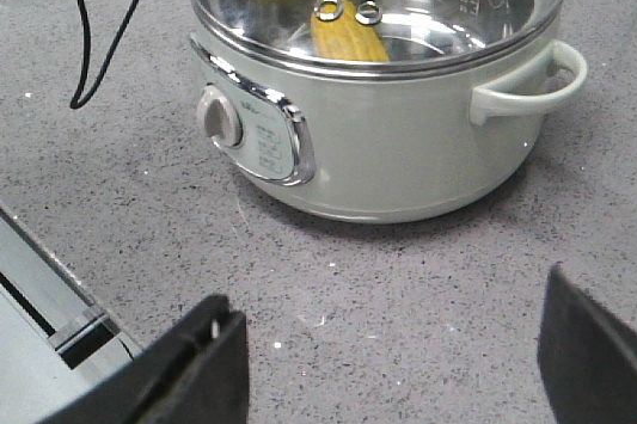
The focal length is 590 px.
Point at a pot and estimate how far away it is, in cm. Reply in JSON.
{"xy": [394, 65], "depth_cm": 30.2}
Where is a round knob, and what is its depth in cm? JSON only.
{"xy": [219, 120], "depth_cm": 35.5}
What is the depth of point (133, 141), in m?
0.471
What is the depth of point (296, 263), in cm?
38.4
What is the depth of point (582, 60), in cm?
33.1
